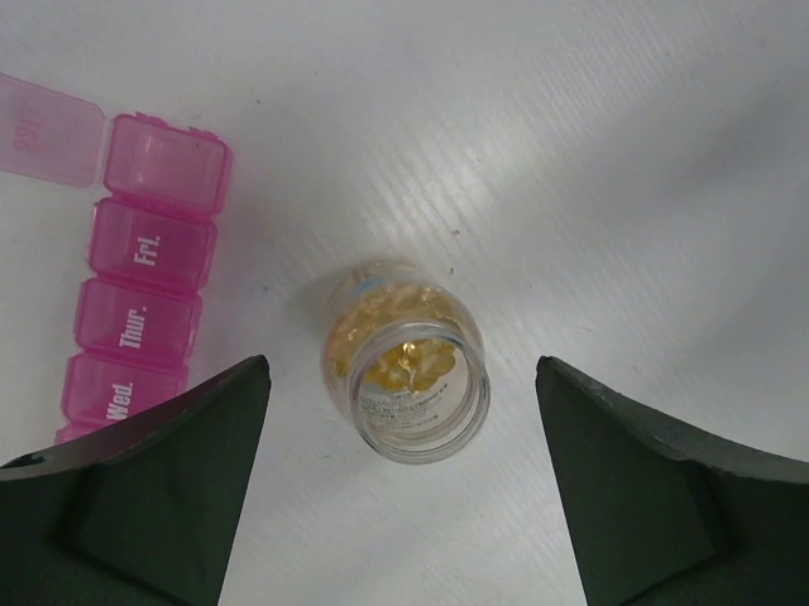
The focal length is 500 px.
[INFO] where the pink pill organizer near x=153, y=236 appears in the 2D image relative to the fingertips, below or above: above
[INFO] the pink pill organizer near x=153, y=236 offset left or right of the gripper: 8.7 cm left
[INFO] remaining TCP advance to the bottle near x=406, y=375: 1.3 cm
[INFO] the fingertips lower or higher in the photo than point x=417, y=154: lower
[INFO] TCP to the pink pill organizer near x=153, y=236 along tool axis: 4.7 cm
